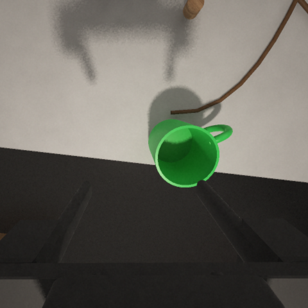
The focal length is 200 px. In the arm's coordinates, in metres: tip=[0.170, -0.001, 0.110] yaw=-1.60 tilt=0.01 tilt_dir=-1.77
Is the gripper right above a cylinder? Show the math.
Cylinder: pixel (192, 8)
Spot straight below the gripper: (137, 140)
Error right in the picture ≈ 0.075 m
Error up in the picture ≈ 0.184 m
Picture right, in the arm's axes = (cos(yaw), sin(yaw)) = (cos(-1.60), sin(-1.60)) = (-0.029, -1.000)
Picture up, in the arm's axes = (-sin(yaw), cos(yaw)) = (1.000, -0.029)
Move = error right × picture right + error up × picture up = 0.075 × (-0.029, -1.000) + 0.184 × (1.000, -0.029) = (0.182, -0.080) m
New position = tip + move = (0.170, -0.001) + (0.182, -0.080) = (0.352, -0.081) m
Length of the move = √(0.182² + (-0.080)²) = 0.199 m
Lined up (within 0.02 m)? 0.199 ≥ 0.02, so no
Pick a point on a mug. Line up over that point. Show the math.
Mug: pixel (186, 151)
Spot straight below the gripper: (137, 140)
Error right in the picture ≈ 0.084 m
Error up in the picture ≈ -0.018 m
Picture right, in the arm's axes = (cos(yaw), sin(yaw)) = (cos(-1.60), sin(-1.60)) = (-0.029, -1.000)
Picture up, in the arm's axes = (-sin(yaw), cos(yaw)) = (1.000, -0.029)
Move = error right × picture right + error up × picture up = 0.084 × (-0.029, -1.000) + (-0.018) × (1.000, -0.029) = (-0.020, -0.083) m
New position = tip + move = (0.170, -0.001) + (-0.020, -0.083) = (0.150, -0.084) m
Length of the move = √((-0.020)² + (-0.083)²) = 0.085 m
Lined up before moving (within 0.02 m)? 0.085 ≥ 0.02, so no
